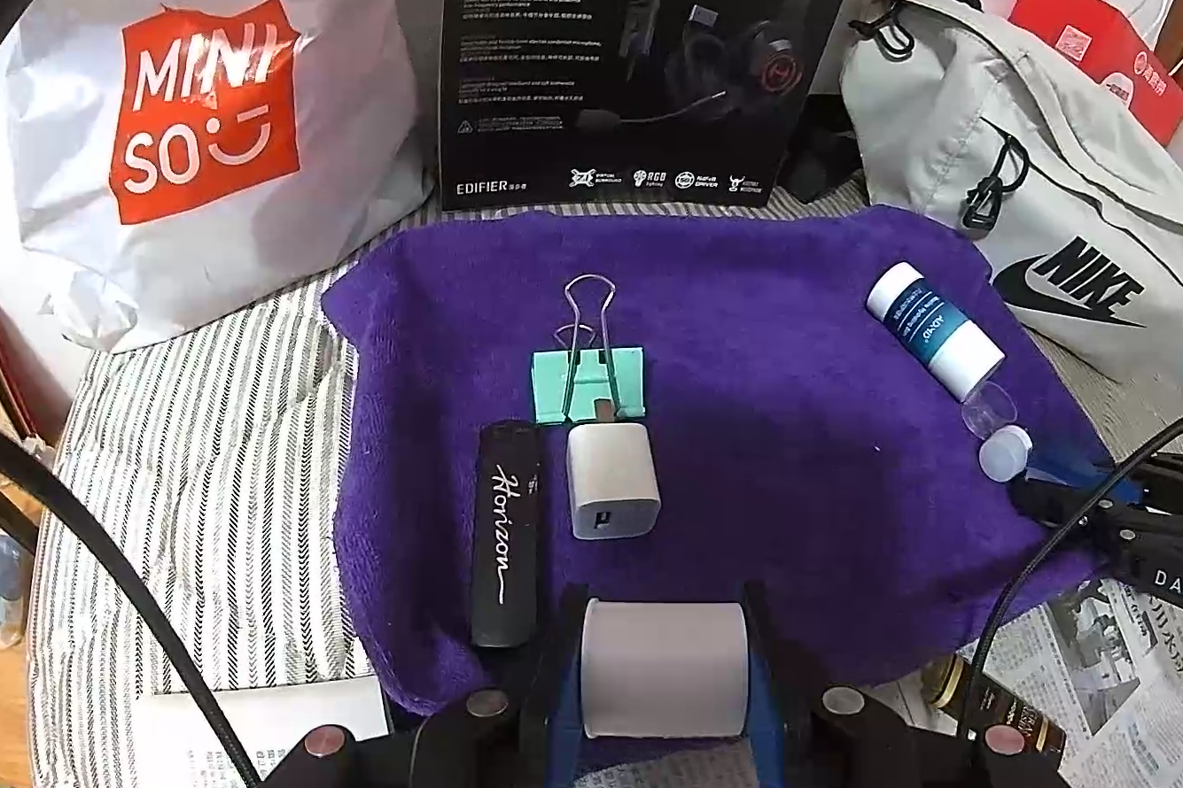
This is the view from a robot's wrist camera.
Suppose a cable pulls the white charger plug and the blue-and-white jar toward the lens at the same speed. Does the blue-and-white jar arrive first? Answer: No
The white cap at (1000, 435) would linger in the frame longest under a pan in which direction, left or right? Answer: Right
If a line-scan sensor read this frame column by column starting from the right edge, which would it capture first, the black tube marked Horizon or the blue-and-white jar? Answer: The blue-and-white jar
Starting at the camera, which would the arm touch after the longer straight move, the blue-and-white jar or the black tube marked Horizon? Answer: The blue-and-white jar
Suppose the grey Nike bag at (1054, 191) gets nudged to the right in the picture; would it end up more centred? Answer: No
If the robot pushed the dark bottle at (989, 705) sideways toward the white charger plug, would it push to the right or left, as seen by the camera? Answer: Left
